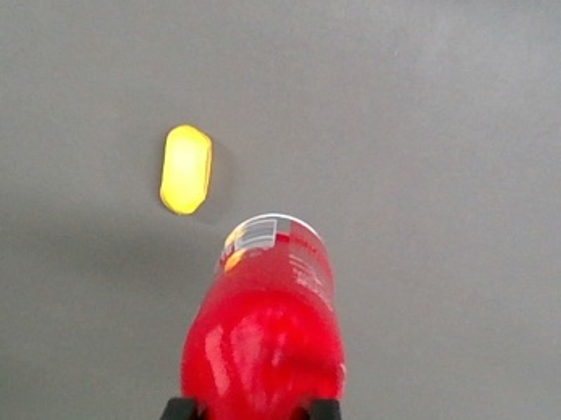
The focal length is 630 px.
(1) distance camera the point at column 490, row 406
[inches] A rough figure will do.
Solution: Maybe 25 in.
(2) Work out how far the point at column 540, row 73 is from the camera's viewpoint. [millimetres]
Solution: Close to 582 mm.
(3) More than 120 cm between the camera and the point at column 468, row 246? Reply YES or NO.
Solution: NO
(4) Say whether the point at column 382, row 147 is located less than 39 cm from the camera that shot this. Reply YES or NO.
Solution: NO
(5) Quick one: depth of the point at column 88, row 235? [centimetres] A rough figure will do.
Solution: The depth is 62 cm.
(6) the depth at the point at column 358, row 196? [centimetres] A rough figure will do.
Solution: Estimated at 61 cm.
